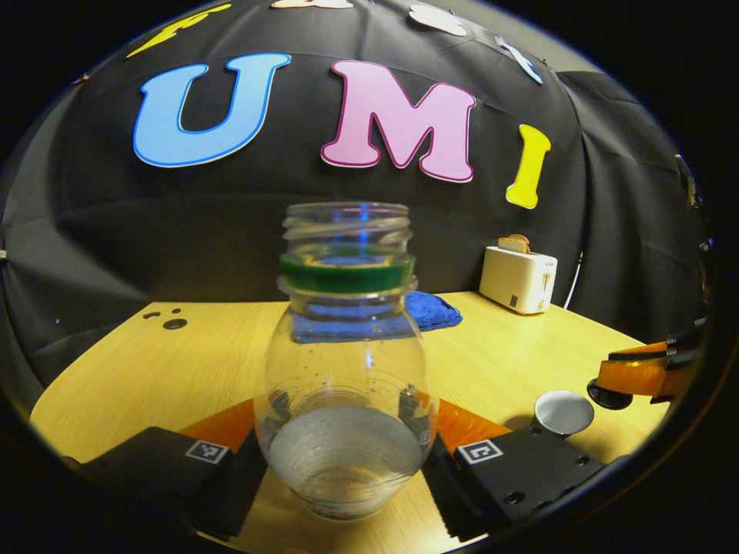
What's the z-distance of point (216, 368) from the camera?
~25.6 cm
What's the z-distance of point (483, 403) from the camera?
~23.3 cm
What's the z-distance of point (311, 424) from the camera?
~7.3 cm
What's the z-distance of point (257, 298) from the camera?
~44.9 cm
